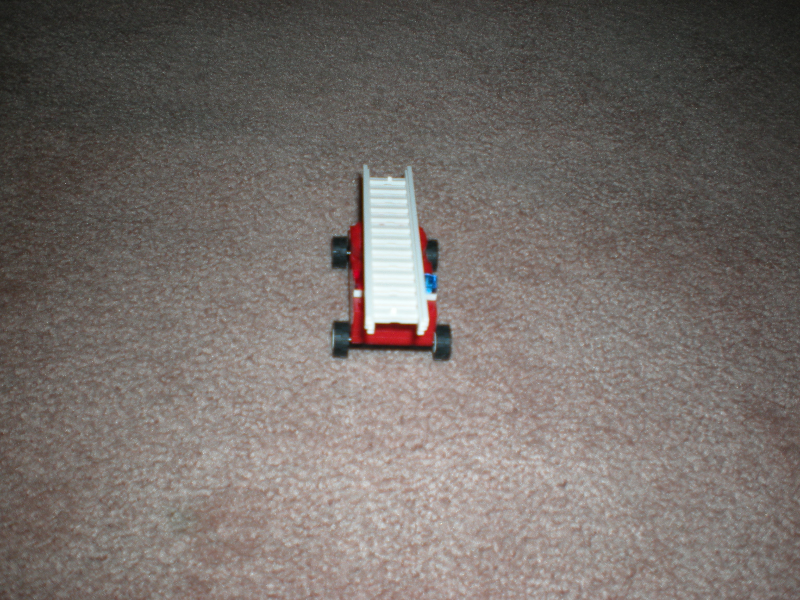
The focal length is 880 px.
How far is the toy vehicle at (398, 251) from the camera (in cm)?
36.1
